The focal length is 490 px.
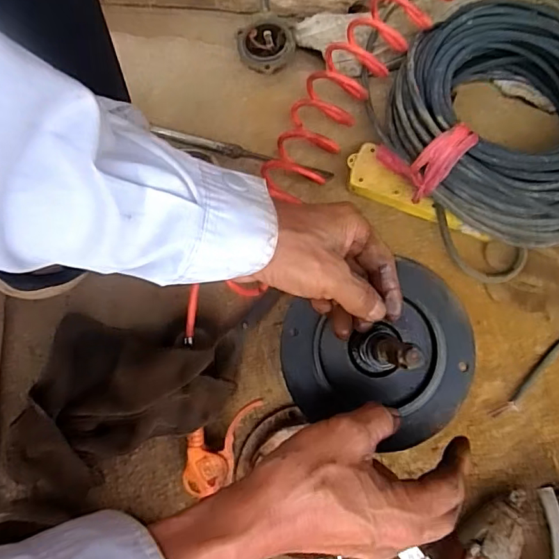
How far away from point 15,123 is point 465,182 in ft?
1.385

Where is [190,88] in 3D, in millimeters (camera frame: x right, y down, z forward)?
(-112, -242, 611)

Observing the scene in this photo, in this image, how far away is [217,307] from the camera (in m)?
0.585

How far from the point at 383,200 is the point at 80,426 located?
41.5cm

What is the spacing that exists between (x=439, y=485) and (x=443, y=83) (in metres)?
0.407

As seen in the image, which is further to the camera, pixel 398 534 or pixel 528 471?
pixel 528 471

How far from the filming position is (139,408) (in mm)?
512

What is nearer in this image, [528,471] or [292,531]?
[292,531]

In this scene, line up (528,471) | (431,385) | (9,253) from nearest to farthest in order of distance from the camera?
(9,253), (431,385), (528,471)

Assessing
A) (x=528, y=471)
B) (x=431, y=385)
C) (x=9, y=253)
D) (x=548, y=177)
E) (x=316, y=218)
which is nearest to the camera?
(x=9, y=253)

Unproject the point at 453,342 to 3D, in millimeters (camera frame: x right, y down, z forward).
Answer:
(135, 48, 380)

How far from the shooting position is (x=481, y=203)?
0.500 m

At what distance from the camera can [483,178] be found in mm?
492

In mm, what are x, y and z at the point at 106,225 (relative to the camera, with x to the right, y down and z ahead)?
(-87, -28, 253)

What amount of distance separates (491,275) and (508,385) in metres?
0.125

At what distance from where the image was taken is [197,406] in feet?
1.691

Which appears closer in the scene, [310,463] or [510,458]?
[310,463]

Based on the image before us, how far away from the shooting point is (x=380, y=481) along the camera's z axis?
28.2cm

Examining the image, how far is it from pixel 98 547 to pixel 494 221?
44.2 centimetres

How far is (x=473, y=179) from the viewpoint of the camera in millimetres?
494

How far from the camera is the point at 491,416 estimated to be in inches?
21.73

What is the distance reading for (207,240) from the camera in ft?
0.908

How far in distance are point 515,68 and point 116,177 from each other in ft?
1.798
